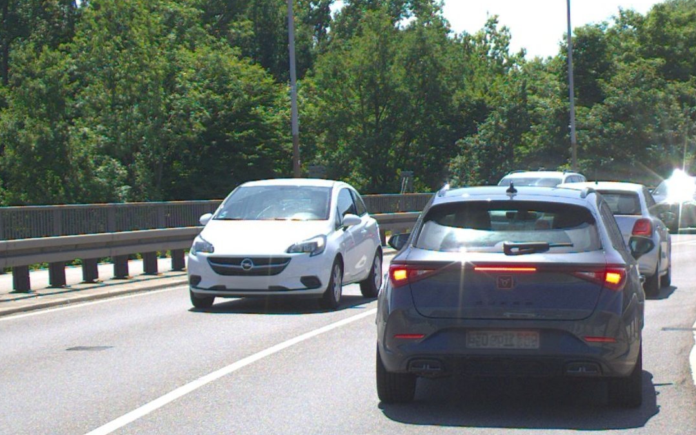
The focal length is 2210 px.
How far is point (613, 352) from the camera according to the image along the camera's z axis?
43.6ft

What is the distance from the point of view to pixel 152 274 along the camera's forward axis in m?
31.9

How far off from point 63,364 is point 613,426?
570 cm

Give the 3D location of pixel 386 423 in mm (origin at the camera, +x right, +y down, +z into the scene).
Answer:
(238, 1259, 13602)

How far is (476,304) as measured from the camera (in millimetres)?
13233

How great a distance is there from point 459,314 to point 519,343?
40 centimetres

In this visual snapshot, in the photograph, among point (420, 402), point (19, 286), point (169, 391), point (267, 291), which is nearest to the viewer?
point (420, 402)

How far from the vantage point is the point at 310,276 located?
2487cm

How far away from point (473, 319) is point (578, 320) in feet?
2.07

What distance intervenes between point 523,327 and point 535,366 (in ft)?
0.86

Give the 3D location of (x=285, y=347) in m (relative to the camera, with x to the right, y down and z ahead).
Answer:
(-0.55, 1.13, 19.33)

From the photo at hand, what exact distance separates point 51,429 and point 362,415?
2.07 metres

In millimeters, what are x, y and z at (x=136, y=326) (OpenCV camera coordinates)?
(-2083, 1064, 21827)

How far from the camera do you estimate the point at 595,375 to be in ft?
43.1

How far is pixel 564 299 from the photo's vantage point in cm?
1319

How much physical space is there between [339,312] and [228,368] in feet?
23.4

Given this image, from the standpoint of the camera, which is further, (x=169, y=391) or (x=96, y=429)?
(x=169, y=391)

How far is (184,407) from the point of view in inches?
572

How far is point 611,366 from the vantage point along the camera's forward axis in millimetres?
13138

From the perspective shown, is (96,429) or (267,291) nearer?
(96,429)

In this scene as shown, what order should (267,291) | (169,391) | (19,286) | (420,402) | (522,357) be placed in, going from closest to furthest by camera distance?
(522,357) < (420,402) < (169,391) < (267,291) < (19,286)

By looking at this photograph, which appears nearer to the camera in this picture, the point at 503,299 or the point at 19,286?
the point at 503,299

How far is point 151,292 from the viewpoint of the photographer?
92.0ft
